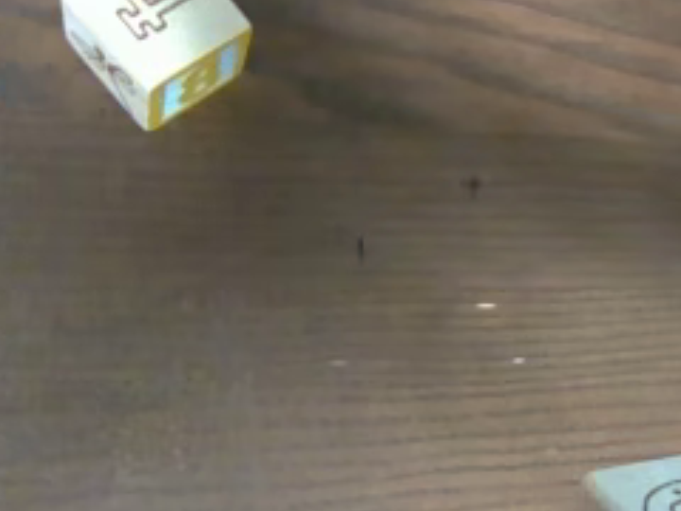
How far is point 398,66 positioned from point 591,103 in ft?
0.20

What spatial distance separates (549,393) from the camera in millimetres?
254

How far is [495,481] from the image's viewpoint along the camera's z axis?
9.65 inches

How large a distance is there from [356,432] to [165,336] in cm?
5.2

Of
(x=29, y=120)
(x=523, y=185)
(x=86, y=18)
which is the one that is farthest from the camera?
(x=523, y=185)

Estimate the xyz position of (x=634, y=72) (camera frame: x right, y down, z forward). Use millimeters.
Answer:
(94, -59, 285)

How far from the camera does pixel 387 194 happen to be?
0.26m

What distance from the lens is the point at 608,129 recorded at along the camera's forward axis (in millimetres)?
278

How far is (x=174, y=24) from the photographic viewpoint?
224mm

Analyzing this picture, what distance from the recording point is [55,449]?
22.8 centimetres

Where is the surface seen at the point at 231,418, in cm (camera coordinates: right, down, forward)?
(-2.5, 4.0, 23.7)

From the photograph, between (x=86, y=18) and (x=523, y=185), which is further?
(x=523, y=185)

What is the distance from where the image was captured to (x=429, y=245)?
257 mm

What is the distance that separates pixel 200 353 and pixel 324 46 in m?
0.09

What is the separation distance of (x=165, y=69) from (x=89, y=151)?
3.6cm

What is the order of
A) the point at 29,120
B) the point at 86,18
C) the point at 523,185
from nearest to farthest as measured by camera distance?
the point at 86,18, the point at 29,120, the point at 523,185

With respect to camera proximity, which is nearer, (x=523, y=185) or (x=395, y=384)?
(x=395, y=384)

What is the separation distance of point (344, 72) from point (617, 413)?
0.12 metres

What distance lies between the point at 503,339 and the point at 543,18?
0.10m

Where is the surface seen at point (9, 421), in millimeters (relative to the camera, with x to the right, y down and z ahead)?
(-72, 37, 228)

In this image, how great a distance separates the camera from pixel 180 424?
0.23 m

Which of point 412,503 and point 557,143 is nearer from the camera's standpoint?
point 412,503

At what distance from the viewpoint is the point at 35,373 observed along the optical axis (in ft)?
0.76
